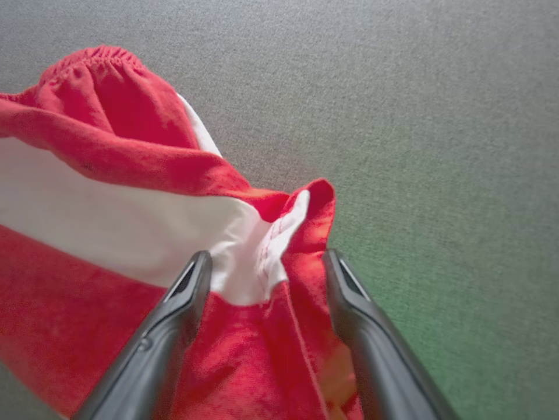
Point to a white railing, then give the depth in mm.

not visible

